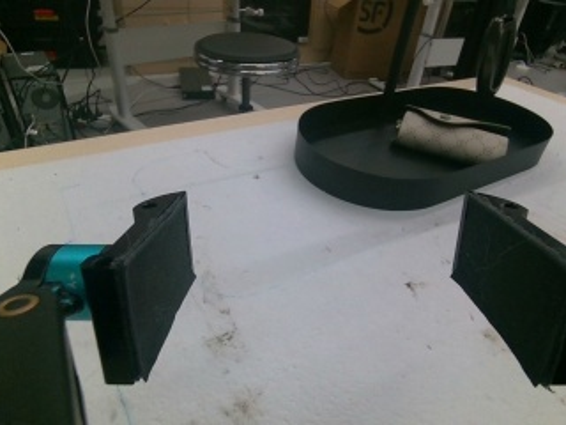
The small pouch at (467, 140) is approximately 41 mm in width.
